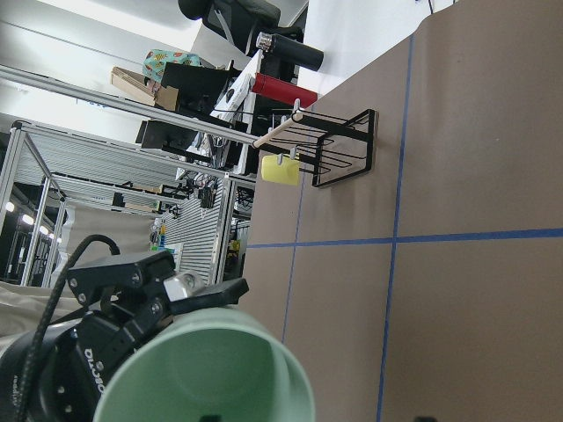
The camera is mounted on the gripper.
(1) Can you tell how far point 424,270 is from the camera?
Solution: About 63.1 cm
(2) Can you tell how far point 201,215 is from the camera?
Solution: About 232.8 cm
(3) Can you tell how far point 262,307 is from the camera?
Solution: About 120.5 cm
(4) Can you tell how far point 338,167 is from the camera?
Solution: About 93.4 cm
